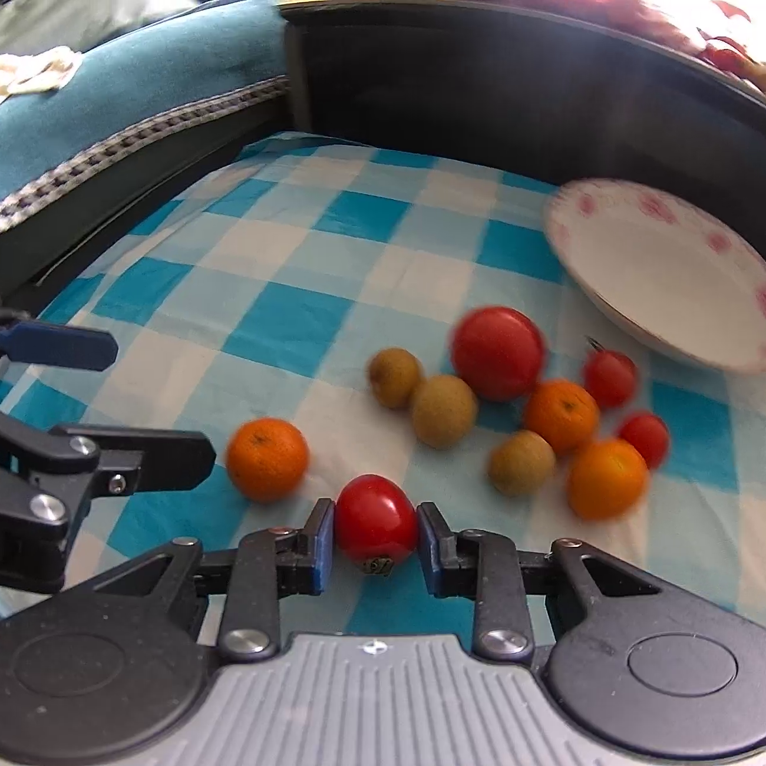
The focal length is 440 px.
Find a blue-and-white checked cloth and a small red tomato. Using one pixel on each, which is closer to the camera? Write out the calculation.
Blue-and-white checked cloth: pixel (276, 307), depth ≈ 23.1 cm
Small red tomato: pixel (376, 519), depth ≈ 12.5 cm
Depths: 12.5 < 23.1
Closer to the camera: small red tomato
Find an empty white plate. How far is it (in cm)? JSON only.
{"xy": [664, 276], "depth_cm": 22.9}
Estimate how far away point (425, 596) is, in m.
0.150
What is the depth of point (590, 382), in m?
0.183
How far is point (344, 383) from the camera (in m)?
0.203
